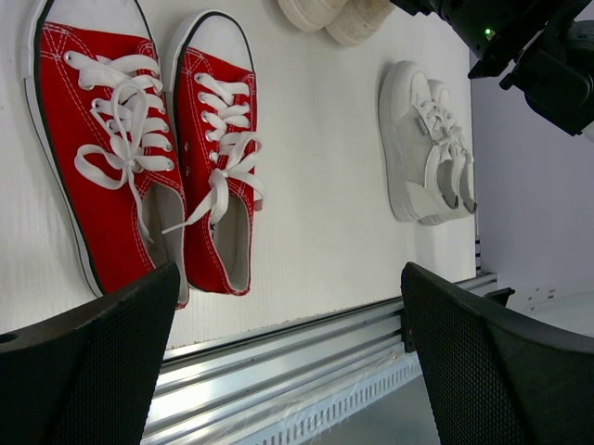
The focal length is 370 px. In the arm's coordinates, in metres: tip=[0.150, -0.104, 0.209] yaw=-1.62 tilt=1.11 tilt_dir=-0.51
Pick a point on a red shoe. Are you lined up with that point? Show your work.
Red shoe: pixel (94, 87)
Going straight down, the gripper lands at: (150, 259)
Gap right in the picture ~ -0.040 m
Gap up in the picture ~ 0.115 m
Picture right, in the arm's axes = (cos(yaw), sin(yaw)) = (cos(-1.62), sin(-1.62)) = (-0.049, -0.999)
Picture up, in the arm's axes = (-sin(yaw), cos(yaw)) = (0.999, -0.049)
Move = gap right * picture right + gap up * picture up = -0.040 * (-0.049, -0.999) + 0.115 * (0.999, -0.049) = (0.117, 0.034) m
New position = tip + move = (0.150, -0.104) + (0.117, 0.034) = (0.267, -0.070) m
Distance to move = sqrt(0.117**2 + 0.034**2) = 0.122 m
Lined up (within 0.02 m)? 0.122 >= 0.02, so no
